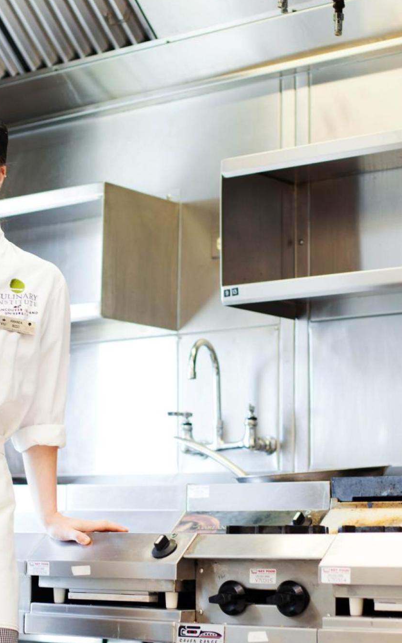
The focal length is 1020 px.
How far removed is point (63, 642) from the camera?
2268mm

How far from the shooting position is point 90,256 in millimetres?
3705

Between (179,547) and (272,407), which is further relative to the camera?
(272,407)

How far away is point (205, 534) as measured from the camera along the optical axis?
2.07m

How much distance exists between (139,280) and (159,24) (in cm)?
89

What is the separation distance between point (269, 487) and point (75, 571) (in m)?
0.56

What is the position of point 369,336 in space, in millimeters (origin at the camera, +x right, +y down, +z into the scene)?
(535, 47, 3243)

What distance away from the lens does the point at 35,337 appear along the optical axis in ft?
6.22

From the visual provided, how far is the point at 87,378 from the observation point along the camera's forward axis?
3.81 m

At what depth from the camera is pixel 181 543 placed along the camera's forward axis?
6.69 feet

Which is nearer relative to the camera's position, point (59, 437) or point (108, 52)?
point (59, 437)

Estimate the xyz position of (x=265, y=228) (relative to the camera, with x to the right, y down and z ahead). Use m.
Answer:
(0.21, -0.31, 3.38)

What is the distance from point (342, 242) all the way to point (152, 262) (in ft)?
2.29

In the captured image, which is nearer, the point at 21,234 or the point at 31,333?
the point at 31,333

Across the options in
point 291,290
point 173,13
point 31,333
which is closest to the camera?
point 31,333

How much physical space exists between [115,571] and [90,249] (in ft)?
6.01

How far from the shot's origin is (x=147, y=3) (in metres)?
3.50

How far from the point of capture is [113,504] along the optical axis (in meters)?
3.11

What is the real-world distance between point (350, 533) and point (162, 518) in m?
0.85

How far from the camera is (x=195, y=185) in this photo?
3725mm

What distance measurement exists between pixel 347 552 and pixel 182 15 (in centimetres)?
224

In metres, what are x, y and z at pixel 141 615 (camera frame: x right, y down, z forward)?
(-0.12, 0.58, 2.02)

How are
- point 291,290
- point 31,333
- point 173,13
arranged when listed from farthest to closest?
1. point 173,13
2. point 291,290
3. point 31,333
